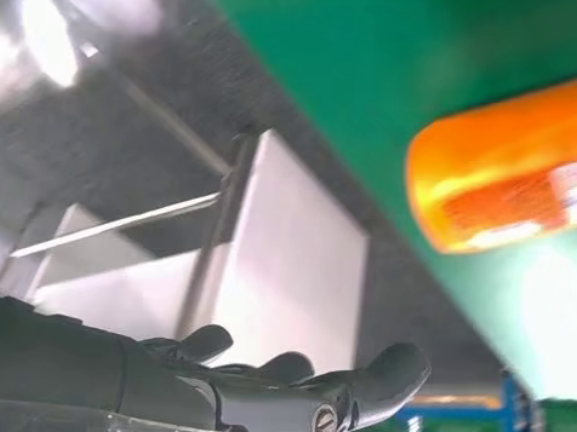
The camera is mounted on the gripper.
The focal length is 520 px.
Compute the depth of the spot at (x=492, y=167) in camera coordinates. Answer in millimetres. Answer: 294
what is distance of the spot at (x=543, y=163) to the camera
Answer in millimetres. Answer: 283
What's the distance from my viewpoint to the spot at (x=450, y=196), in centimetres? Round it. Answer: 31
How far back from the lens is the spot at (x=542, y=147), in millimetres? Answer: 281
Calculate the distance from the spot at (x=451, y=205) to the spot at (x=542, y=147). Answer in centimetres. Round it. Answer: 6
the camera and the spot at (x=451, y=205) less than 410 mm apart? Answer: Yes
